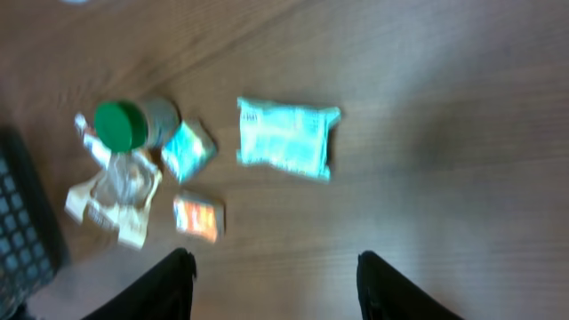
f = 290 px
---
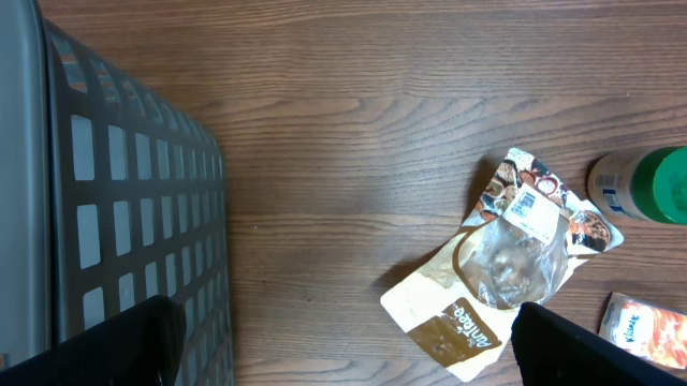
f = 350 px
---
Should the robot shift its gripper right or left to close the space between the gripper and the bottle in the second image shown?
right
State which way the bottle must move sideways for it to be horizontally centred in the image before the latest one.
right
